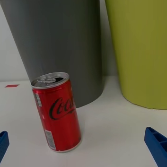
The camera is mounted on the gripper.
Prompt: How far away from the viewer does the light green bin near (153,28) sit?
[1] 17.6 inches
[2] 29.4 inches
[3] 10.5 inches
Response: [3] 10.5 inches

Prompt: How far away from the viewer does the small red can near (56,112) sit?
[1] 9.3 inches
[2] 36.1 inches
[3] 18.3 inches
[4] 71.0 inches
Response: [1] 9.3 inches

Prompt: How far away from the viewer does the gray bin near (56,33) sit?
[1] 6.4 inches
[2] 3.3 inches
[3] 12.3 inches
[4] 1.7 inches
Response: [3] 12.3 inches

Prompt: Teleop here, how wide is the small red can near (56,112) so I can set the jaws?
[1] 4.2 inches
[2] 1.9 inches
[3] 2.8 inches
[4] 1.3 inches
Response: [2] 1.9 inches

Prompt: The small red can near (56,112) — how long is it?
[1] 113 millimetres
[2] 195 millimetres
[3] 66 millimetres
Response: [1] 113 millimetres

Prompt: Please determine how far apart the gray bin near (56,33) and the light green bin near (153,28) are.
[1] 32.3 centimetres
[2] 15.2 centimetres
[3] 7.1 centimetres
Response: [2] 15.2 centimetres

